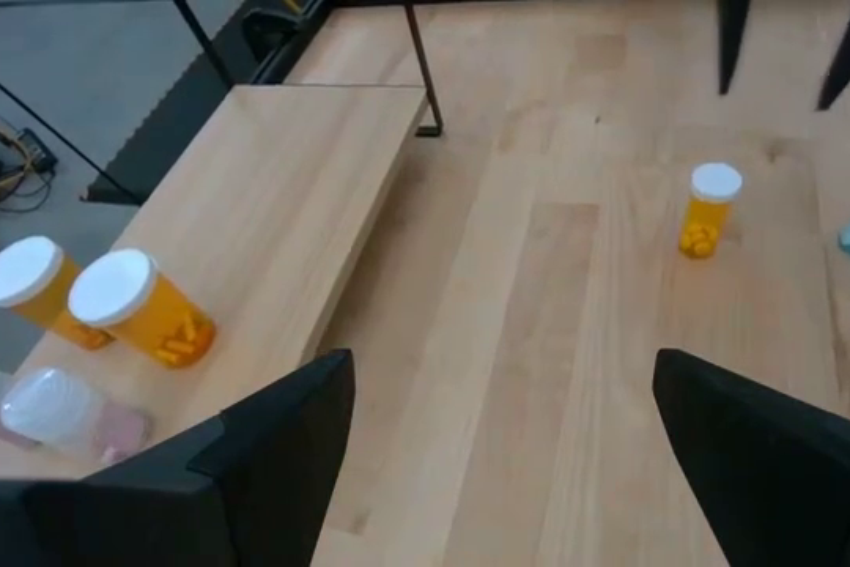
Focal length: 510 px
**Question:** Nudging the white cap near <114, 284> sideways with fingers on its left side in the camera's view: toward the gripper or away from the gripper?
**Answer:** toward the gripper

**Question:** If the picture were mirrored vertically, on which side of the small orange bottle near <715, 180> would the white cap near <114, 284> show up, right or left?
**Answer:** left

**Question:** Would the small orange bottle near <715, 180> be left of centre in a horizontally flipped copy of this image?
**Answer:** yes

